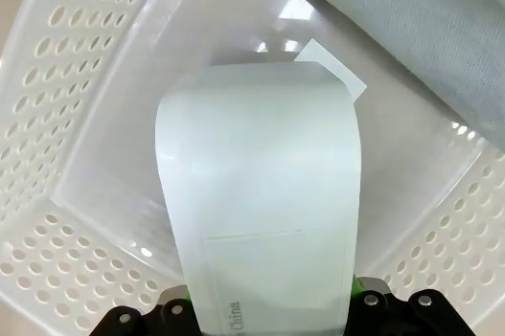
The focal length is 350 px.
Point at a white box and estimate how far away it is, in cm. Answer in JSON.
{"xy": [259, 209], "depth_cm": 7.6}
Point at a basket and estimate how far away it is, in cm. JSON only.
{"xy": [43, 113], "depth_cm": 13.6}
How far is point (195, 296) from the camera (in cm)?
8.7
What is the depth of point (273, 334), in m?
0.094
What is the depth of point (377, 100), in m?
0.161
